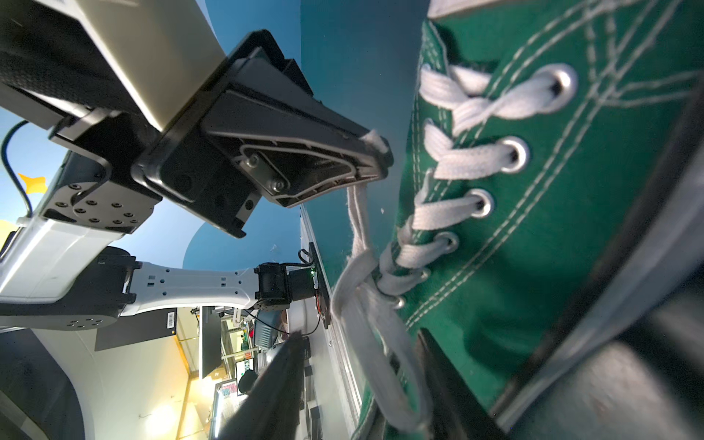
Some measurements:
Q: If I drew a straight line from the point at (x=72, y=144) to the point at (x=285, y=94), how long would it be (centimetres)? Answer in JSON.
A: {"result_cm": 15.8}
Q: Can you tell if the point at (x=72, y=144) is closer to the camera than the point at (x=285, y=94)? Answer in JSON.
A: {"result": false}
Q: Given the point at (x=461, y=84) and the point at (x=351, y=173), return the one farther from the camera. Answer in JSON.
A: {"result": "point at (x=351, y=173)"}
Q: For this image, determine the depth of the point at (x=541, y=152). (Unit: centimetres) Answer in JSON.
A: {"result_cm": 6.3}
Q: What distance is the point at (x=449, y=424) from the camera at (centimetres)? Answer in JSON.
A: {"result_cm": 6.3}
Q: Camera distance of the point at (x=276, y=340) (centimetres)? Answer in JSON.
A: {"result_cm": 86.7}
